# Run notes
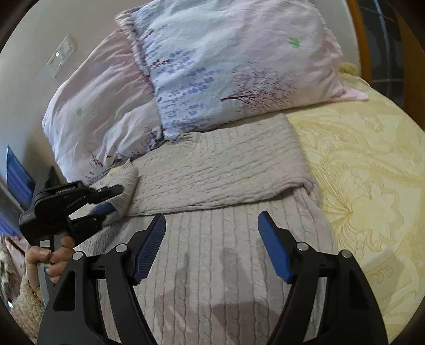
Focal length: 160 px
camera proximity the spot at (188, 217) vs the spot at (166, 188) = The spot at (188, 217).
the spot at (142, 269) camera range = 6.8 cm.
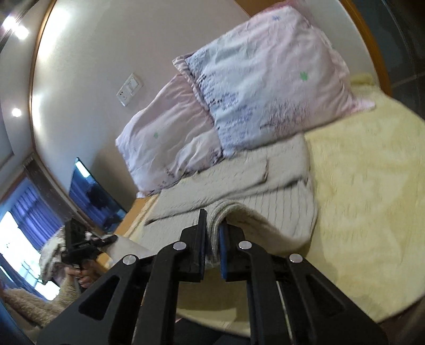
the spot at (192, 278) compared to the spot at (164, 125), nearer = The spot at (192, 278).
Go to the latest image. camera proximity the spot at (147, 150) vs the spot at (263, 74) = The spot at (263, 74).
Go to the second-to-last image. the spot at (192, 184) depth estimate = 24.1 cm.
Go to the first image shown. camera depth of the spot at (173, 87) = 28.8 cm.
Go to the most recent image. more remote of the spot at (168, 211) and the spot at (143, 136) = The spot at (143, 136).
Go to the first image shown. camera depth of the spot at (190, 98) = 28.8 cm.
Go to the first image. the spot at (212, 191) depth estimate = 21.6 cm.
